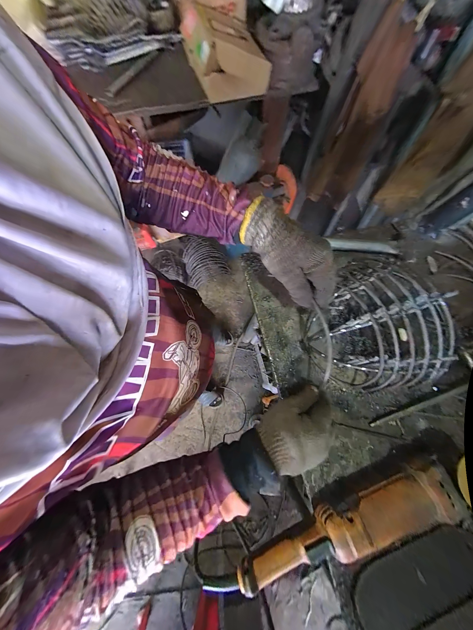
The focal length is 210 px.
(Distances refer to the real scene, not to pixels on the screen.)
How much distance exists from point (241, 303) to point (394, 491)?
1116mm

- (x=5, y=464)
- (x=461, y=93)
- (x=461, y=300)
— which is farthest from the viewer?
(x=461, y=93)

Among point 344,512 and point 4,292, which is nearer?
point 4,292

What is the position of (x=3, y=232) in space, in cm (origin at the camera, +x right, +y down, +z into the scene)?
(-12.2, -4.4, 11.1)

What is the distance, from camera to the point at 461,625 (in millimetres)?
272

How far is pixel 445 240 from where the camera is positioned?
47.1 cm

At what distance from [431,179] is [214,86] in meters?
0.858

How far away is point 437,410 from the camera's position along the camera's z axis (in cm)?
38.3

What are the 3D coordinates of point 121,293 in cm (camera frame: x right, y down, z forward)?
(-10.5, -2.0, 19.3)

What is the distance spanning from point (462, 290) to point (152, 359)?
23.98 inches

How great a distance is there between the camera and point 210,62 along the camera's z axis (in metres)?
0.632

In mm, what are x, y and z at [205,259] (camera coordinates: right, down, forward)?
(-189, -337, 1284)

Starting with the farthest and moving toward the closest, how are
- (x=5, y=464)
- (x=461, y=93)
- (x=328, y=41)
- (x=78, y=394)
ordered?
(x=328, y=41)
(x=461, y=93)
(x=78, y=394)
(x=5, y=464)

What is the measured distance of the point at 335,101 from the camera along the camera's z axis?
79.8 cm

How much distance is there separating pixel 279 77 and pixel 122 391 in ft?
3.548

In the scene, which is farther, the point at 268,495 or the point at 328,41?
the point at 268,495

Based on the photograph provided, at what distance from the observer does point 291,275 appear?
10.97 inches

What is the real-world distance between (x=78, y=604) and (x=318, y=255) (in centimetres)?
40.9

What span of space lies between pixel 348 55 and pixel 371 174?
55.6 centimetres

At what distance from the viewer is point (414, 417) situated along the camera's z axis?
38.2cm

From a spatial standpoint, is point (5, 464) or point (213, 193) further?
point (213, 193)

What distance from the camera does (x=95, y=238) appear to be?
0.531ft

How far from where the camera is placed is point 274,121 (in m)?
0.856
